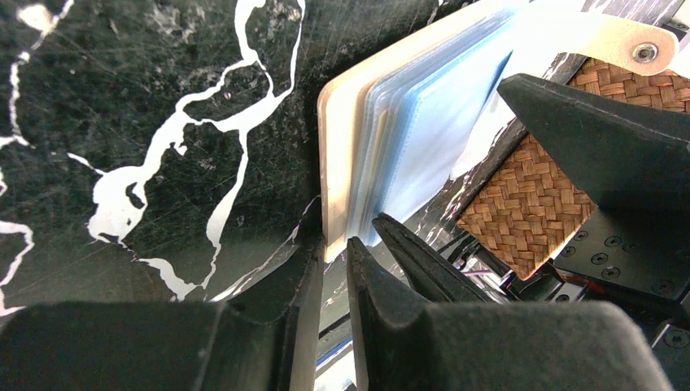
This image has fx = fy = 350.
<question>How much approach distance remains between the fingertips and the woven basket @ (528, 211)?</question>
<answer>0.098 m</answer>
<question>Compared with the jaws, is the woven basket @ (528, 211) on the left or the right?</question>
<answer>Right</answer>
